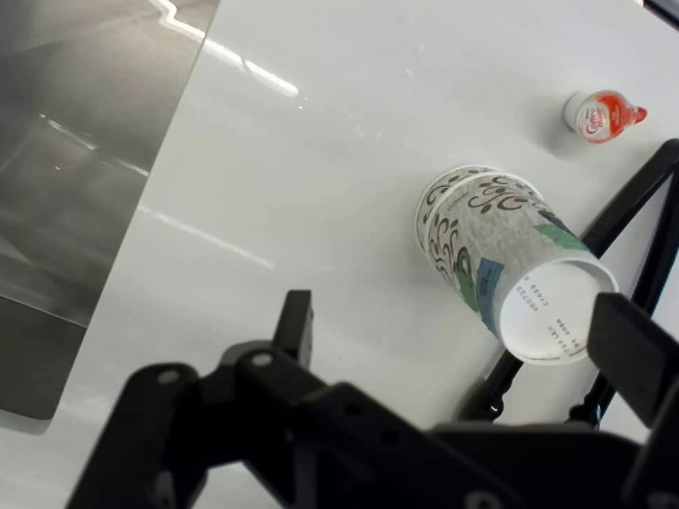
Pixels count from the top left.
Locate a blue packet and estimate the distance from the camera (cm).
There isn't a blue packet in this view.

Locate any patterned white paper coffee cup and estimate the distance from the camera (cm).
<512, 242>, 26 cm

